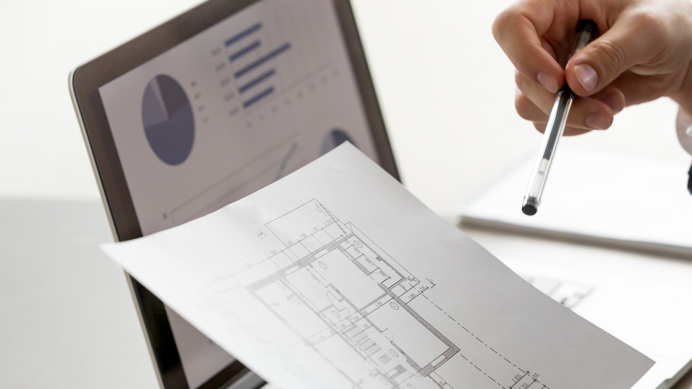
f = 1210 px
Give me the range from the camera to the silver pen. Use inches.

around 24.7 in

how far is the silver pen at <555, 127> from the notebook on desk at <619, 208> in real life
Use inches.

around 8.9 in

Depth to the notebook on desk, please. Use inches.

around 33.1 in

